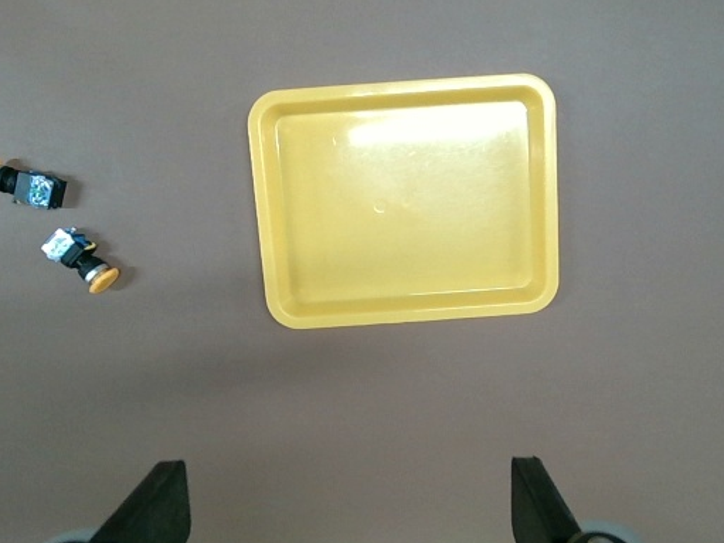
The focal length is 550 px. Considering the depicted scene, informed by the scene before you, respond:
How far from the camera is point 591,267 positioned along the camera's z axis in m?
0.63

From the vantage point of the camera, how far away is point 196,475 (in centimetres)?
69.5

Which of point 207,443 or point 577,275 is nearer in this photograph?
point 577,275

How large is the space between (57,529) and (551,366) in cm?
65.8

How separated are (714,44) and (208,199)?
1.944 feet

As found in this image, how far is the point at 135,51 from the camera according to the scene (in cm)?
61.4

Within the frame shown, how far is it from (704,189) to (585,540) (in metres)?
0.63

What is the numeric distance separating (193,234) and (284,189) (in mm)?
119

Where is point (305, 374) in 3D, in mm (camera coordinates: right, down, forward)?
(-68, 125, 668)

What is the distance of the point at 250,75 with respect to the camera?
24.12 inches

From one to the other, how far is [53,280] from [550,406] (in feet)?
2.02

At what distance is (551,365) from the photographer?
2.138ft

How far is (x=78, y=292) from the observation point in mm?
663

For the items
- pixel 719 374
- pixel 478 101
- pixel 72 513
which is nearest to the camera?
pixel 478 101

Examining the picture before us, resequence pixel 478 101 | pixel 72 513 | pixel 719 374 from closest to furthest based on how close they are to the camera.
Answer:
pixel 478 101, pixel 719 374, pixel 72 513

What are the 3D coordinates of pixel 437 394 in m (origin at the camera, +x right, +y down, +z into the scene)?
(0.092, 0.150, 0.664)

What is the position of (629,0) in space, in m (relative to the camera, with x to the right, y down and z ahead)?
(0.292, -0.295, 0.579)

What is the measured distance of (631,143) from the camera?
604 mm

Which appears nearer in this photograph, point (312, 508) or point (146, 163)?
point (146, 163)

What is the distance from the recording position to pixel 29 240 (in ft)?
2.15

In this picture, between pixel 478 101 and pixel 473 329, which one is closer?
pixel 478 101

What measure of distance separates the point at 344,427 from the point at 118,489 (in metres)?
0.30

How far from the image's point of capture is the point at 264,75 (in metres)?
0.61
